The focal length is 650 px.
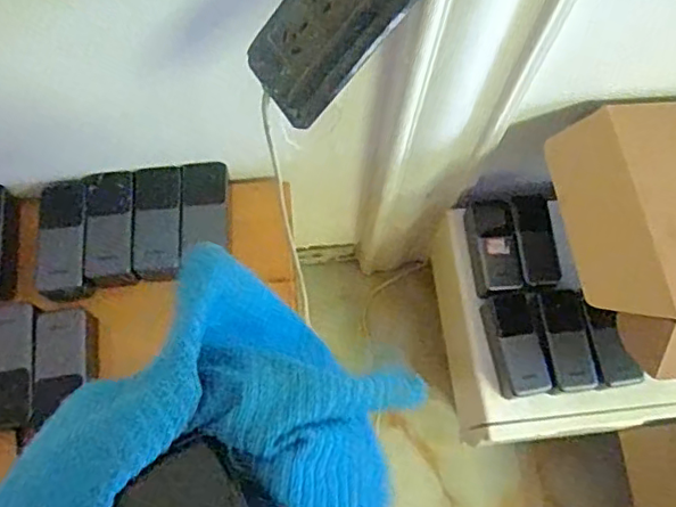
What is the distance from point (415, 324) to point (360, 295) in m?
0.12

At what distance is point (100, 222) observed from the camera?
0.77 m

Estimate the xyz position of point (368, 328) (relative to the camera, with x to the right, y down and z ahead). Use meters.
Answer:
(0.055, 0.135, 1.220)

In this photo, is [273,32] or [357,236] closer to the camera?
[273,32]

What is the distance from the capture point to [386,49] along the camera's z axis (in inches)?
24.21

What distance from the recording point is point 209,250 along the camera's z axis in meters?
0.35

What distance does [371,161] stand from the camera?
849 mm

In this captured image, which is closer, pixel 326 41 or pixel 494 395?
pixel 326 41

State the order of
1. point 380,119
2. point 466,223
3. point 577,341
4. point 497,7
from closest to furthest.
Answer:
point 497,7
point 380,119
point 577,341
point 466,223

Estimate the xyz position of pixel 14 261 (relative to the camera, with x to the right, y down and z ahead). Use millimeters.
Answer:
(-386, 8, 783)

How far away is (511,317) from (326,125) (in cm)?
36.9

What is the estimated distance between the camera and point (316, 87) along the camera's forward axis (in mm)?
442

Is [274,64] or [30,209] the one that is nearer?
[274,64]

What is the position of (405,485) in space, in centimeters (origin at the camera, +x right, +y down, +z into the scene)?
(11.7, 39.9, 118.0)

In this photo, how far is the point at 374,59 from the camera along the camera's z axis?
632 millimetres

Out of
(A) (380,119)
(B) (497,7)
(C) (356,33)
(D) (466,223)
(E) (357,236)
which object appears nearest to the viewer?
(C) (356,33)

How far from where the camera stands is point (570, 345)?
2.848 ft

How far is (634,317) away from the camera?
700mm

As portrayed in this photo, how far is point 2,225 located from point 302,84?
1.684 feet

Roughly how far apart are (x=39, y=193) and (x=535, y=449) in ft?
2.90

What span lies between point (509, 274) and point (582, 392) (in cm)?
17.5

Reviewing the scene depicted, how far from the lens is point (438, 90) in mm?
652

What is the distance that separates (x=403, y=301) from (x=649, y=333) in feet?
1.97
